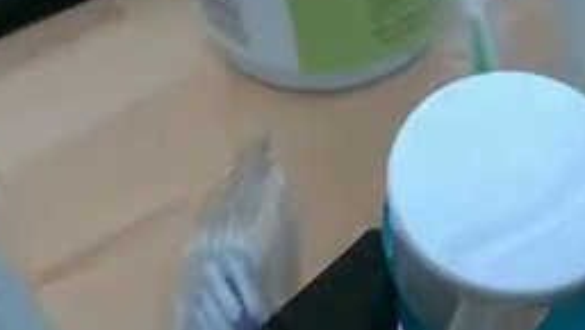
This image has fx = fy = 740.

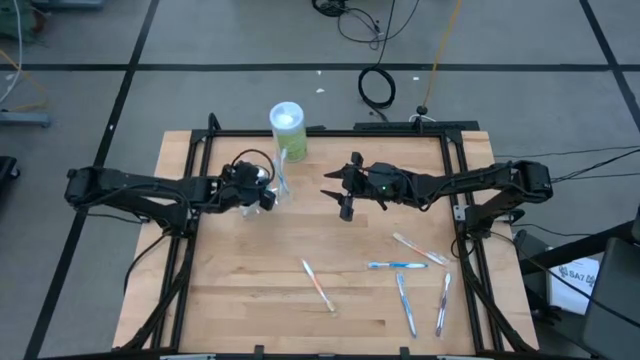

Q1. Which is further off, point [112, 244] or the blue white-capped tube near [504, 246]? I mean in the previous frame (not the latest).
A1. point [112, 244]

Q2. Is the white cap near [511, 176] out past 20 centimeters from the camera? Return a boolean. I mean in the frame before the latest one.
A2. False

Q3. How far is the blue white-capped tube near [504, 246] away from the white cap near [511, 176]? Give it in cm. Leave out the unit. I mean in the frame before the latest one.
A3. 0.8

